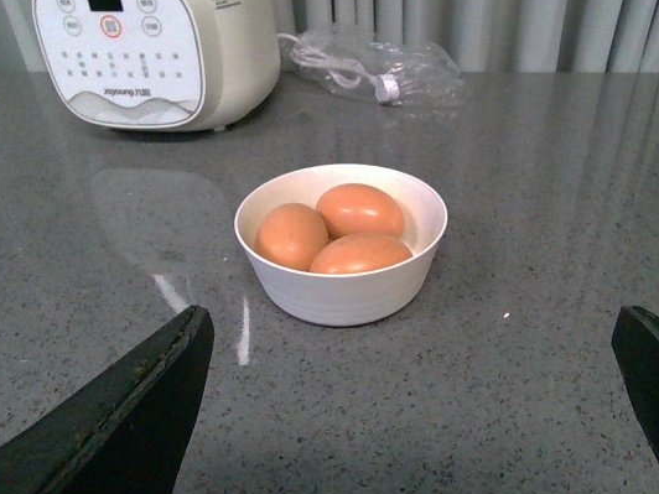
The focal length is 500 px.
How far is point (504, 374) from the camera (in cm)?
23.4
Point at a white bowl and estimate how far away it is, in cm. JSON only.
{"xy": [338, 290], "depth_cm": 23.3}
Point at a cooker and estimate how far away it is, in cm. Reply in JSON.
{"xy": [152, 30], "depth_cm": 41.2}
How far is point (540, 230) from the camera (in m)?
0.340
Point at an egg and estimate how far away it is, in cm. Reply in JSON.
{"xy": [362, 211], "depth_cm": 29.1}
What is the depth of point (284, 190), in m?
0.308
